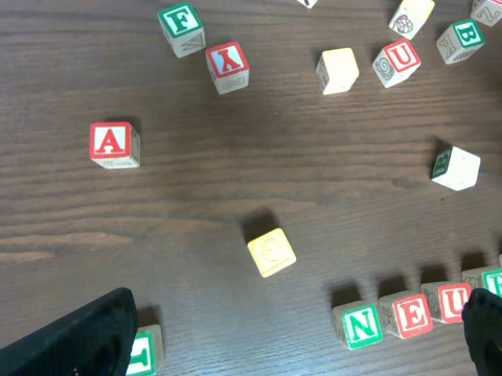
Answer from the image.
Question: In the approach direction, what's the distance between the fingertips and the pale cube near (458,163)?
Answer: 22.2 centimetres

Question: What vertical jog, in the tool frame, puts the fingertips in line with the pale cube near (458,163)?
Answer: Down by 4.5 centimetres

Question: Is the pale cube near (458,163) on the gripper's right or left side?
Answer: Right

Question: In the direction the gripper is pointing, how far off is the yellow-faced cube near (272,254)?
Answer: 14.8 centimetres

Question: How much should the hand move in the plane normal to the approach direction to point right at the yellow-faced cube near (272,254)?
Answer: Left by 1.9 centimetres / down by 9.3 centimetres

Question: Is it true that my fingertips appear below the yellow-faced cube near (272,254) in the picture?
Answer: Yes

